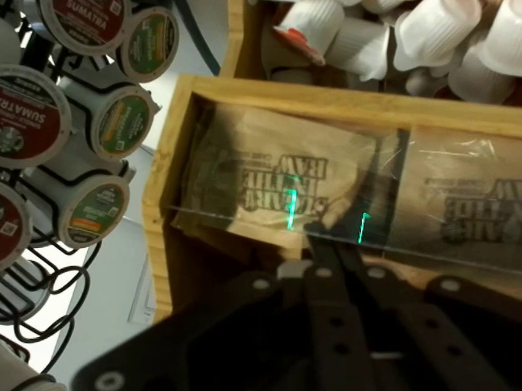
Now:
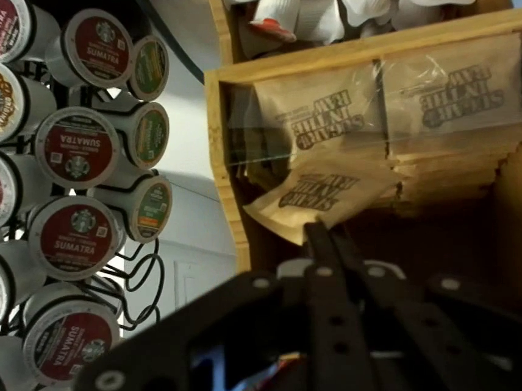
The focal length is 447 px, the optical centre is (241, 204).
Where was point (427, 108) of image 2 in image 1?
[451, 215]
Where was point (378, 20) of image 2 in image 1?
[433, 70]
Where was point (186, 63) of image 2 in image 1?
[201, 49]
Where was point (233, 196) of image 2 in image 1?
[163, 245]
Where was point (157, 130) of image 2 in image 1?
[135, 119]
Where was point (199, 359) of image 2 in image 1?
on the gripper
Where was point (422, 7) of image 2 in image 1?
[492, 71]
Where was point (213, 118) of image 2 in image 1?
[167, 139]
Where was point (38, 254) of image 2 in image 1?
out of view
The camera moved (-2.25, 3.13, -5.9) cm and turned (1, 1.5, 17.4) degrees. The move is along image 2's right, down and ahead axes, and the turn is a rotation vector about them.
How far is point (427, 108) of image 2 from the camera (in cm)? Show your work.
Match in image 1: (451, 215)
Lens distortion: small
With the camera's turn undone = (451, 215) rotated by (-1, -1.5, -17.4) degrees = (432, 162)
Parallax in y = 162 − 108 = 54 px
Pixels from centre = 162 − 204 = -42 px
Depth = (focal length × move down − pixels from centre × move ahead) ÷ parallax = (447 × 3.13 − (-42) × (-5.9)) ÷ 54 = (1399.11 − 247.8) ÷ 54 = 1151.31 ÷ 54 = 21.3 cm
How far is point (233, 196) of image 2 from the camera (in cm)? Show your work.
Match in image 1: (163, 245)
Lens distortion: small
With the camera's turn undone = (163, 245) rotated by (-1, -1.5, -17.4) degrees = (168, 276)
Parallax in y = 276 − 196 = 80 px
Pixels from centre = 276 − 204 = 72 px
Depth = (focal length × move down − pixels from centre × move ahead) ÷ parallax = (447 × 3.13 − 72 × (-5.9)) ÷ 80 = (1399.11 − (-424.8)) ÷ 80 = 1823.91 ÷ 80 = 22.8 cm
